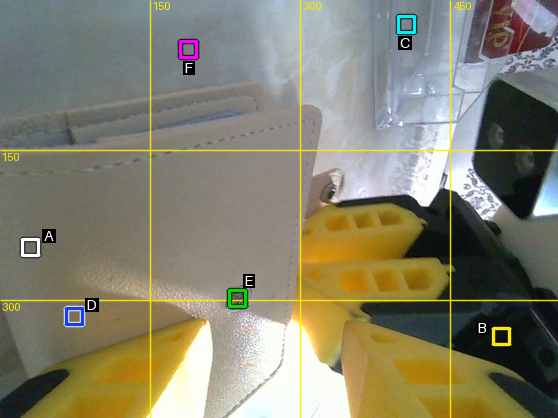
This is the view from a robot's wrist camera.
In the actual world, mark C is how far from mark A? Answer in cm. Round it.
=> 23cm.
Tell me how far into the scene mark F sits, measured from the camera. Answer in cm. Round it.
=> 8cm.
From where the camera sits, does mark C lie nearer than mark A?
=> No.
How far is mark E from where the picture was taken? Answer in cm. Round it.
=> 10cm.
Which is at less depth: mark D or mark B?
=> Mark D.
